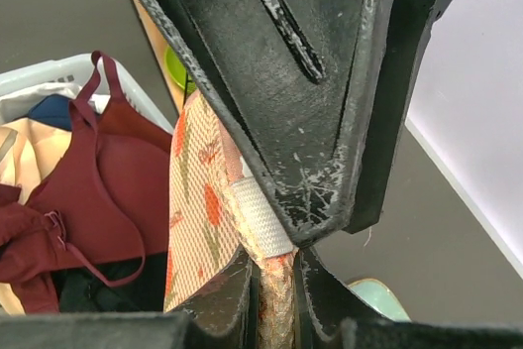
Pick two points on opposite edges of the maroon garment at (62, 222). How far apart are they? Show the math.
Real size ≈ 19.1 cm
Edges: (0, 281), (159, 130)
Size in pixels = √((159 - 0)² + (281 - 130)²) = 219 px
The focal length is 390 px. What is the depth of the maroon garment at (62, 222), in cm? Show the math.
Distance from the camera = focal length × real size / size in pixels = 390 × 19.1 / 219 = 34.0 cm
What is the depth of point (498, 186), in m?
0.634
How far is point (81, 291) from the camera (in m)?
0.334
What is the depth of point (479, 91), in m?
0.605
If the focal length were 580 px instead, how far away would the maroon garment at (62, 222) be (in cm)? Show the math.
Distance from the camera = focal length × real size / size in pixels = 580 × 19.1 / 219 = 50.6 cm
